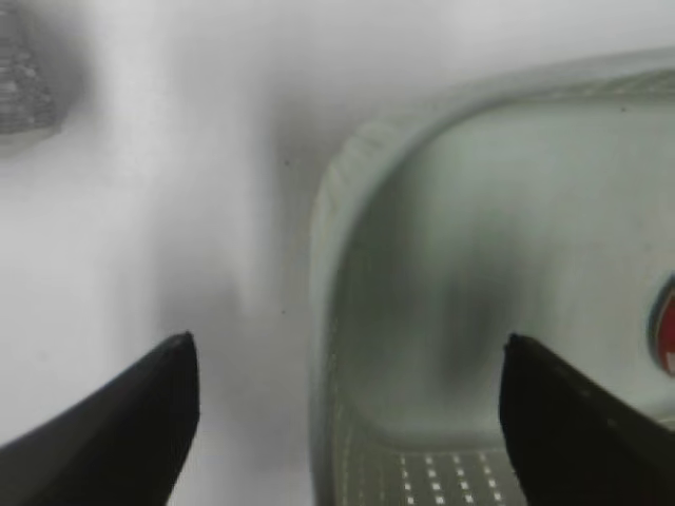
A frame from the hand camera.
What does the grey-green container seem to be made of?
It seems to be made of plastic.
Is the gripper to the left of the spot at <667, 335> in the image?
Yes
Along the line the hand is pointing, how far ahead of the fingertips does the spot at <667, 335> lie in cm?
6.6
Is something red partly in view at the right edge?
Yes, it's partly cut off.
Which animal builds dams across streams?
Beavers build dams across streams.
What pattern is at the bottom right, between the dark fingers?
There are rows of small, light, roughly square marks.
